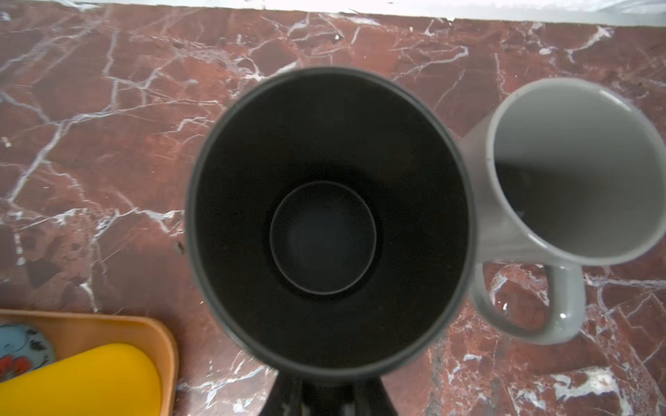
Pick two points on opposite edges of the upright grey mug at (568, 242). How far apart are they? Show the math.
Real span ~ 11.1 cm
Endpoints: (557, 78), (575, 335)
Apparent span = sqrt((575 - 557)**2 + (335 - 78)**2) = 258 px
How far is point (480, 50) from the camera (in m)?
0.246
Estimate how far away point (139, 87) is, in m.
0.236
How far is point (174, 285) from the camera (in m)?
0.199
